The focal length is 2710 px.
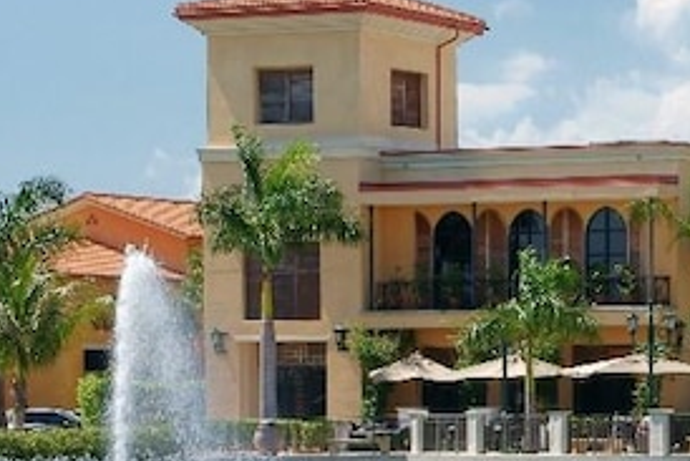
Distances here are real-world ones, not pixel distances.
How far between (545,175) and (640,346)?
18.5 ft

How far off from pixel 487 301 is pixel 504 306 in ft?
15.1

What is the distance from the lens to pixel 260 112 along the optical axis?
77091mm

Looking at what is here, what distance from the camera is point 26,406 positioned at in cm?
8016

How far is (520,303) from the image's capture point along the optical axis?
2720 inches

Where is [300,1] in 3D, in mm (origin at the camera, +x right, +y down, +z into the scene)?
(-1223, -6400, 76057)

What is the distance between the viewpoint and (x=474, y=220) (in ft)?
246

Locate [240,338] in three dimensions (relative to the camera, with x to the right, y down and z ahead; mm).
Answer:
(-2937, 3048, 76356)

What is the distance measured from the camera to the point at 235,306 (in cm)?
7652

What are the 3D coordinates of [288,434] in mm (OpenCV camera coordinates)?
(-1437, 5168, 68625)

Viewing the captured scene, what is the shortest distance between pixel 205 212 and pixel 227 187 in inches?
74.7

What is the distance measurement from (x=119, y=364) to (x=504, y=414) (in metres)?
14.0

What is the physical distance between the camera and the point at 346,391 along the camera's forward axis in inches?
2948

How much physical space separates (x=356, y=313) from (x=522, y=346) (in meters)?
6.64

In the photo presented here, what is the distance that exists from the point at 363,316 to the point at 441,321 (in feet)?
7.49

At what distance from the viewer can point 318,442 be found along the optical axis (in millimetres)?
68513

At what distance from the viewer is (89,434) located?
224 ft

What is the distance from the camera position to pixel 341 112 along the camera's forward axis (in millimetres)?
75707
